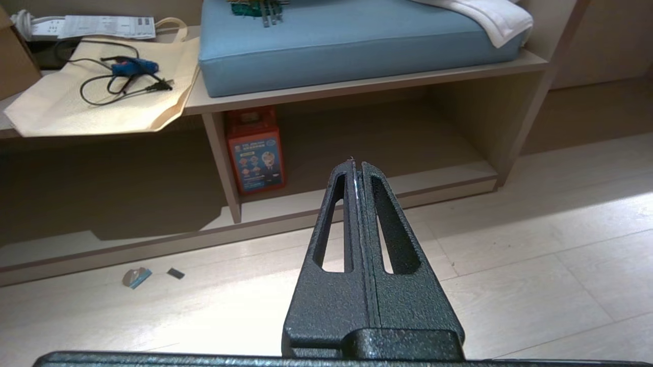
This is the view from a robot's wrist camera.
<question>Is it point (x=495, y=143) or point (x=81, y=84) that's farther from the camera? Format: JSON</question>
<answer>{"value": "point (x=495, y=143)"}</answer>
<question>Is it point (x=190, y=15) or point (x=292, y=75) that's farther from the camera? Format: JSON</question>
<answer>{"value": "point (x=190, y=15)"}</answer>
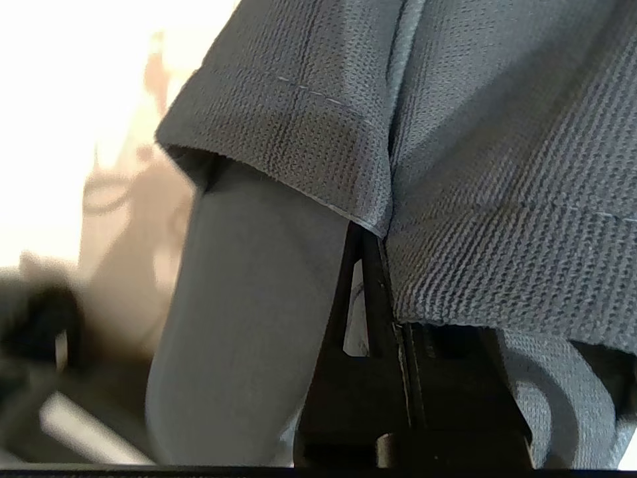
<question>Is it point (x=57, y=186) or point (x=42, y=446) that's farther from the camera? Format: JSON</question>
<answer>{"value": "point (x=57, y=186)"}</answer>
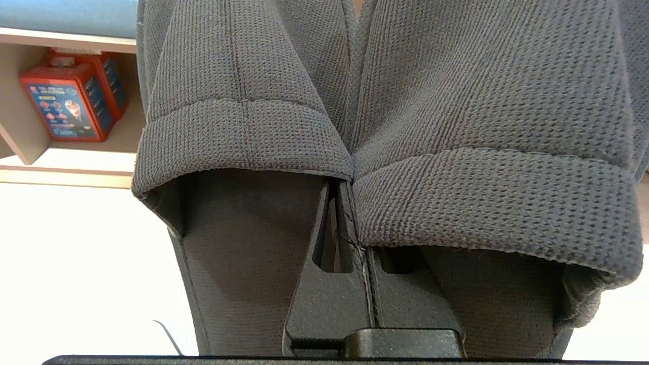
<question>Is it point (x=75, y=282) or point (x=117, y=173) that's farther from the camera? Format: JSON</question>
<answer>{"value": "point (x=117, y=173)"}</answer>
